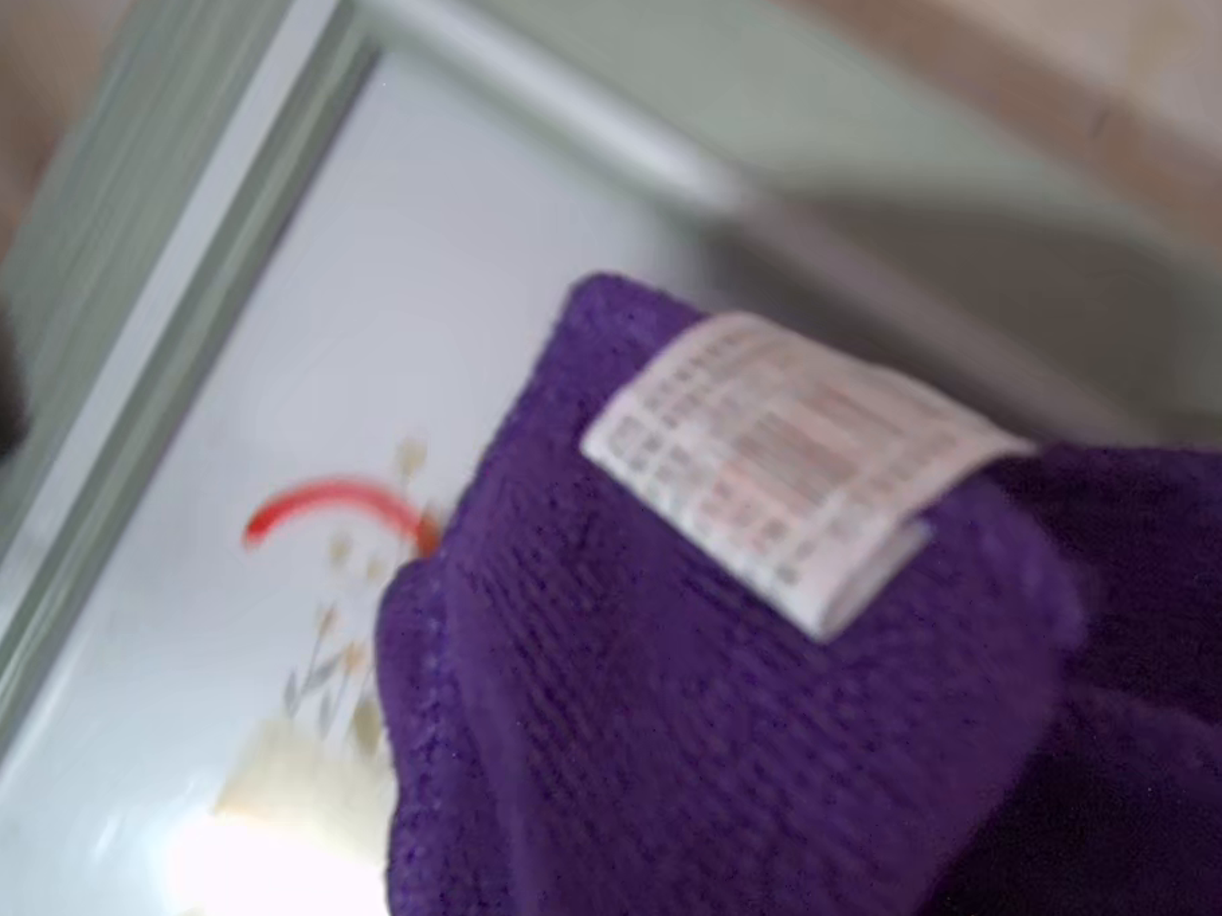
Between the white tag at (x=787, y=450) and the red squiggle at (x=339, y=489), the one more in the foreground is the white tag.
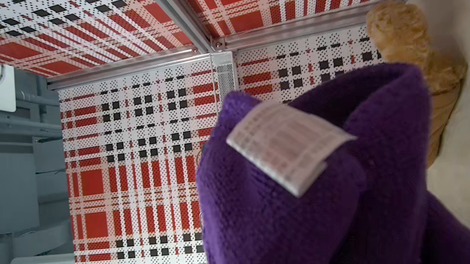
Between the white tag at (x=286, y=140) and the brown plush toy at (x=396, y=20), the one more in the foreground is the white tag.
